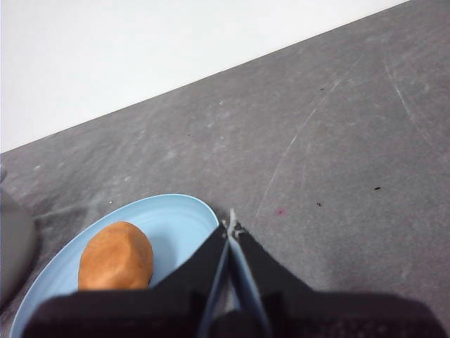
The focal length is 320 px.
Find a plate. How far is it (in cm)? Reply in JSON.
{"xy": [176, 215], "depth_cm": 34.3}
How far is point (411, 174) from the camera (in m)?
0.279
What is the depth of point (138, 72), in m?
0.749
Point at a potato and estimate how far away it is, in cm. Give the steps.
Position in the image: (116, 257)
Opposite edges: (81, 256), (152, 254)
Size in pixels = √((152 - 81)² + (256 - 254)²) = 71 px
Actual size ≈ 6.0 cm
Depth = focal length × actual size / size in pixels = 320 × 6.0 / 71 = 27.0 cm
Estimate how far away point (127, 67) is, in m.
0.745
